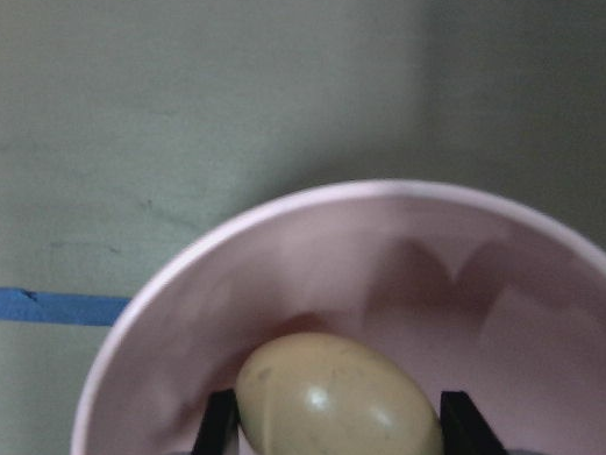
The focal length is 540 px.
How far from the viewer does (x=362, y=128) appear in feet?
0.515

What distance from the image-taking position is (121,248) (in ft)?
0.542

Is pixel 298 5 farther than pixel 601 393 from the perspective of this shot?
Yes

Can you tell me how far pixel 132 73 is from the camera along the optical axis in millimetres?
157

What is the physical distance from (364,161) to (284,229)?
0.048 metres

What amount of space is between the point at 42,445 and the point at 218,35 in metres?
0.143

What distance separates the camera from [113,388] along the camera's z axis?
0.394ft

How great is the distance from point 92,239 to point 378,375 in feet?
0.311

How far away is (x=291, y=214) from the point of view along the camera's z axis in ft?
0.355

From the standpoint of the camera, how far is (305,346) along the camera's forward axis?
14.1 centimetres

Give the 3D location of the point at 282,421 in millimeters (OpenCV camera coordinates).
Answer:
(-5, 48, 134)

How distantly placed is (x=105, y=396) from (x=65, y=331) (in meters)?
0.062

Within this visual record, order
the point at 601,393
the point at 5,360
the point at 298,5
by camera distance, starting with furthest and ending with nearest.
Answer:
the point at 5,360
the point at 298,5
the point at 601,393

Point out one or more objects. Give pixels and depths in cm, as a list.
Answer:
- pink bowl (386, 272): 15.4 cm

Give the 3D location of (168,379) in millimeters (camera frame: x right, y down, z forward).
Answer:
(-36, 41, 144)

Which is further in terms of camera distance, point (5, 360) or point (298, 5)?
point (5, 360)

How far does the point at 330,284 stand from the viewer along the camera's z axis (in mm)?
155

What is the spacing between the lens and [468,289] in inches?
5.87
